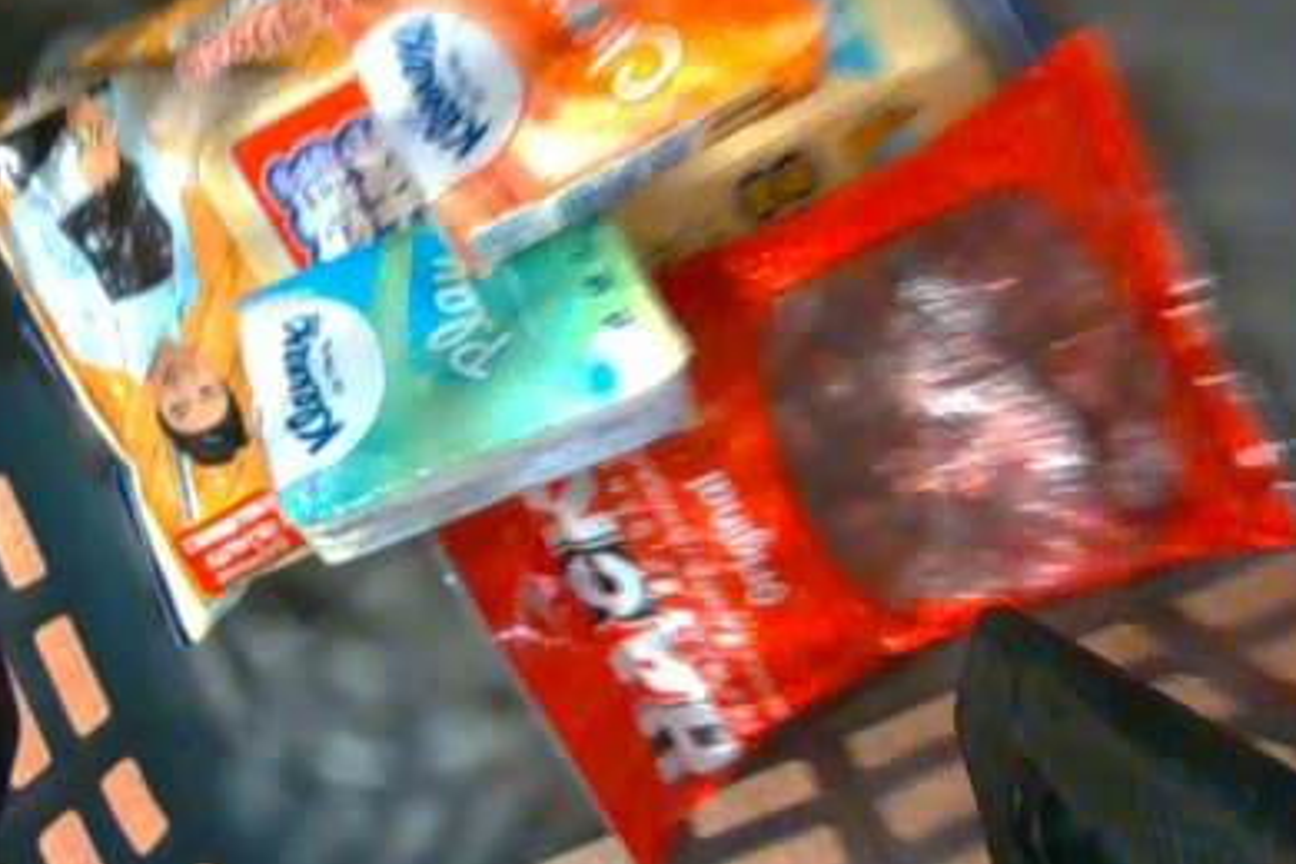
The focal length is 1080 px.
- What width must the gripper clear to close on the green packet? A rough figure will do. Reply in plain English.
- The estimated width of the green packet is 52 mm.
- Figure out the length of the green packet. A rough figure will do. Reply in plain English.
- The span of the green packet along its longest direction is 73 mm.
